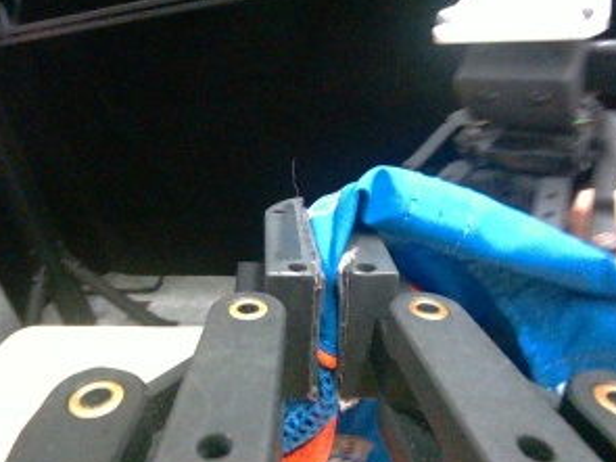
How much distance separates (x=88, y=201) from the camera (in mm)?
1537

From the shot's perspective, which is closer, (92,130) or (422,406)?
(422,406)

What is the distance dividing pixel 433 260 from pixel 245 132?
48.38 inches

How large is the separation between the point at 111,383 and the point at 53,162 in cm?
161.8

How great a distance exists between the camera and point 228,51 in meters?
1.197

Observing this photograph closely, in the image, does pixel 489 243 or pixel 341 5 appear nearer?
pixel 489 243

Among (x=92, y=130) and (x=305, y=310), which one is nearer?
(x=305, y=310)

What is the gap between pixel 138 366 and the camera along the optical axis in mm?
497

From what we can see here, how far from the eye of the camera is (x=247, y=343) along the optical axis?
6.5 cm

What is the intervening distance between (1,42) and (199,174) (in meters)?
0.615

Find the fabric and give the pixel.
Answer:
[472, 256]

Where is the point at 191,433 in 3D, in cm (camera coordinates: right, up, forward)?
(-1.3, -2.2, 4.9)

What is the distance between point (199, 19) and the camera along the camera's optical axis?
1.174 m

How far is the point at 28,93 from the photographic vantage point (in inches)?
52.28

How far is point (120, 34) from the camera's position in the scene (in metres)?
1.233

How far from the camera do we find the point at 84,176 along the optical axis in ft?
4.867

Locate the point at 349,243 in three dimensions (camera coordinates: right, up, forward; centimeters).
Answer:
(0.8, -0.3, 9.5)

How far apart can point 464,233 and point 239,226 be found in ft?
4.624
